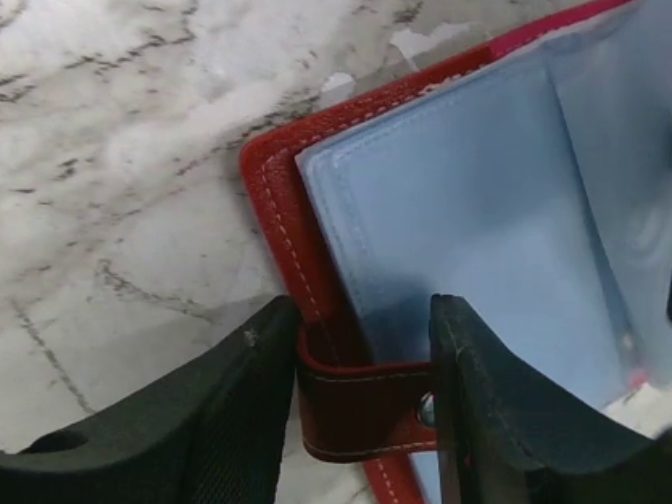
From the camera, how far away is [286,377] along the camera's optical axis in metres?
0.133

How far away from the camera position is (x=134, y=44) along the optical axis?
0.130 metres

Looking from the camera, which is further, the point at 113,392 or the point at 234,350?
the point at 113,392

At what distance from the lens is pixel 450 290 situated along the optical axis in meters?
0.157

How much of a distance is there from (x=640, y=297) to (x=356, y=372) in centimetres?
8.0

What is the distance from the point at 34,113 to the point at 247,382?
0.217 ft

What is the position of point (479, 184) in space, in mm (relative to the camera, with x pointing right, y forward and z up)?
(32, 153, 15)

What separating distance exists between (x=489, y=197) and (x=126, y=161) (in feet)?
0.251

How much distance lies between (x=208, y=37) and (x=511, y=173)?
0.071 m

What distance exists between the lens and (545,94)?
15.3 cm

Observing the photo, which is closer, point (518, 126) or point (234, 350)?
point (234, 350)

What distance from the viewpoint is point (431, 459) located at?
17.1 centimetres

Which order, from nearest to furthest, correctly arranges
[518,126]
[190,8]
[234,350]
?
[234,350]
[190,8]
[518,126]

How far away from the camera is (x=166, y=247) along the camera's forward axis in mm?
143

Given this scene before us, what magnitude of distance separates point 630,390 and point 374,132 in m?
0.103

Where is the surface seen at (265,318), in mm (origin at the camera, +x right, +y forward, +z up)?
(-12, 128, -12)

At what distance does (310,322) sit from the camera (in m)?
0.150

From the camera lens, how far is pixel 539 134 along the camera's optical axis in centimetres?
15.5

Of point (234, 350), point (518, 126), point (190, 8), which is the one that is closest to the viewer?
point (234, 350)

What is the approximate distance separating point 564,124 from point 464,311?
0.185 ft

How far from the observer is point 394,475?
0.564 feet

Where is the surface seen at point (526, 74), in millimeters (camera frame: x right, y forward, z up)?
(42, 150, 39)
